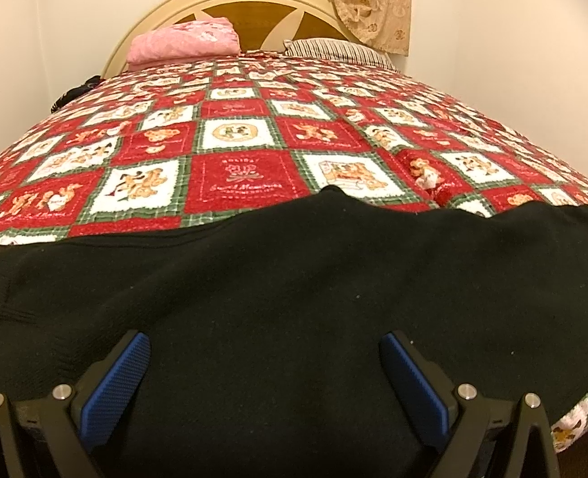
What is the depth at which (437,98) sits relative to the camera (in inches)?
28.93

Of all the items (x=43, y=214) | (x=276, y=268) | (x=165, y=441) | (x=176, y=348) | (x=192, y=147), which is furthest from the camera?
(x=192, y=147)

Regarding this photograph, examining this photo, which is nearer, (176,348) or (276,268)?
(176,348)

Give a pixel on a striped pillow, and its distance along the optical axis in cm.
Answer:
(335,52), 123.7 cm

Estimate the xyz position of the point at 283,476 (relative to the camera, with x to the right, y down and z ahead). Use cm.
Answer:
(-0.1, 7.4, 6.3)

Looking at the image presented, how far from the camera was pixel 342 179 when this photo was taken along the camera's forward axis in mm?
231

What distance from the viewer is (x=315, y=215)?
0.14 meters

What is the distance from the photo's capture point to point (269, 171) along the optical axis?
9.00 inches

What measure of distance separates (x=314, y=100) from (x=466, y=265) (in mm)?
386

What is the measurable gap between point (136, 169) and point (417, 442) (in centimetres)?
28.3

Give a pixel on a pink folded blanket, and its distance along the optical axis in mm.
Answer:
(185, 43), 1009 mm

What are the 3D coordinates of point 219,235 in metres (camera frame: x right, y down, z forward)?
(-0.036, -0.002, 0.130)

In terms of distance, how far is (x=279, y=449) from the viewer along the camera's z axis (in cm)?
7.0

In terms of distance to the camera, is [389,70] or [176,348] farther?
[389,70]

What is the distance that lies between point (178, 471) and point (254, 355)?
5.2cm

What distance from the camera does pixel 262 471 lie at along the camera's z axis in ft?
0.21

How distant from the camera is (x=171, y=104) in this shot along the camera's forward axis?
384 millimetres

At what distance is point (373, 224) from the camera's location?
144 millimetres

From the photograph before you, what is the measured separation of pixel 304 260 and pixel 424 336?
0.06 m
